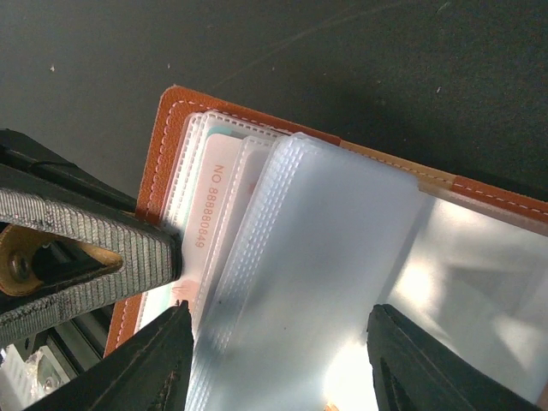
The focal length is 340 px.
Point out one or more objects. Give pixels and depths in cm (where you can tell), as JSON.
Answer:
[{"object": "pinkish-white card", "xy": [216, 210], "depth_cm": 9.8}, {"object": "clear sleeves", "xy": [342, 249]}]

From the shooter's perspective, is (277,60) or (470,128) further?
(277,60)

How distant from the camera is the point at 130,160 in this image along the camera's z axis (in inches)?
8.55

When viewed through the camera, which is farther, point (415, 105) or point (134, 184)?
point (134, 184)

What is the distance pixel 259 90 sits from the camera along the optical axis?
15.9 cm

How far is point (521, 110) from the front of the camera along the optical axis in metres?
0.10

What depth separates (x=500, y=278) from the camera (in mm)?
98

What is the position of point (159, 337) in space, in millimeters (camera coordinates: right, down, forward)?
(-25, 29, 74)

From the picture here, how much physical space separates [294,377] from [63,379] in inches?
9.02

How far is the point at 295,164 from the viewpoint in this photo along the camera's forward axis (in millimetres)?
87

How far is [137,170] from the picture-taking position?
0.21 metres

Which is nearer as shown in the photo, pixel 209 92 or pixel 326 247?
pixel 326 247

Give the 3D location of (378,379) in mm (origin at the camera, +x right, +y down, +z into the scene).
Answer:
(29, 47, 90)

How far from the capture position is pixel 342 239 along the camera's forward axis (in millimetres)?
96

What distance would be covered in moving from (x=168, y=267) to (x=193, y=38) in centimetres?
14.2

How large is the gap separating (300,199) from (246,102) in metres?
0.09

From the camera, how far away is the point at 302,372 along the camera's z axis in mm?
107

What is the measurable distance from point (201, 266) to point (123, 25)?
8.07 inches
